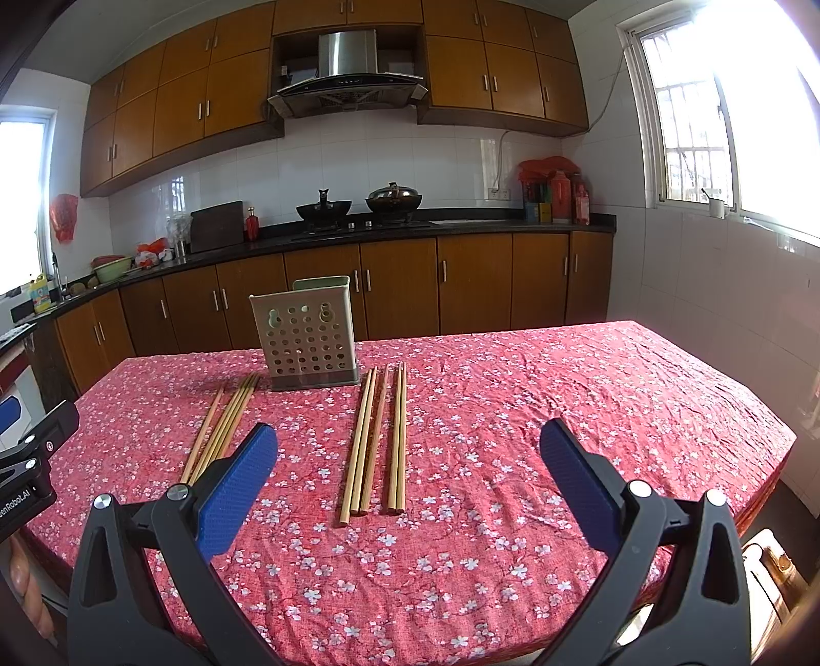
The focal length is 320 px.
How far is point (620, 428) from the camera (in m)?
0.30
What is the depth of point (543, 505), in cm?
22.6
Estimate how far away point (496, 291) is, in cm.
167.2
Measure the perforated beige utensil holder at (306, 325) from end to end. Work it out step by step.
True size ≈ 15.6 cm
Opposite edges: (298, 280), (310, 387)
Apparent size = sqrt((310 - 298)^2 + (387 - 280)^2) = 108 px
